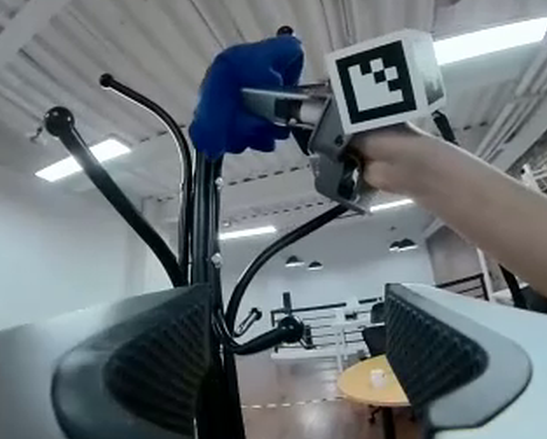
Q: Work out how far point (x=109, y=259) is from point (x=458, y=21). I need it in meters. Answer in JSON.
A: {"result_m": 4.73}
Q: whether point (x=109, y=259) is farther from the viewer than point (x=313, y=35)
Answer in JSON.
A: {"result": true}
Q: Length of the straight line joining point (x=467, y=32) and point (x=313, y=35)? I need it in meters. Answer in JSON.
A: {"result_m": 1.00}
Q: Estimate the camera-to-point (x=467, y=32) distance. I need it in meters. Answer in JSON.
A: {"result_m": 0.86}
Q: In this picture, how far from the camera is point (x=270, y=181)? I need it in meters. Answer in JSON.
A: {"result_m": 3.74}
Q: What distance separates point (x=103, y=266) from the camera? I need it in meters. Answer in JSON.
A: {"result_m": 3.42}
